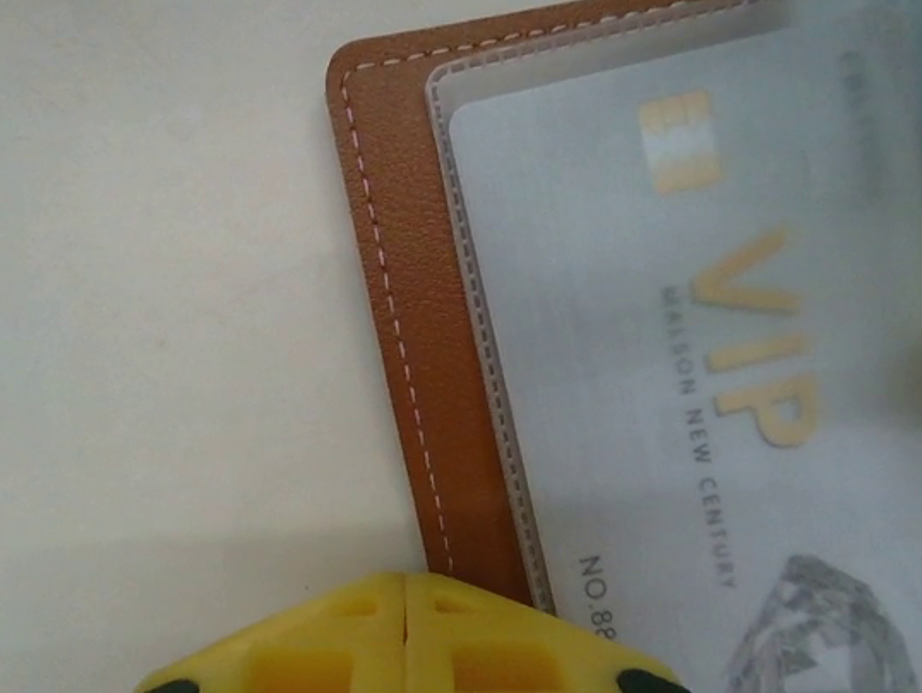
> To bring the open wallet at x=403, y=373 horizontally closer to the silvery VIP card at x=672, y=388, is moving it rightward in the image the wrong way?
no
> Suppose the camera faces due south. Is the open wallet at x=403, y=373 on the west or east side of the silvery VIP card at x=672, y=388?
east
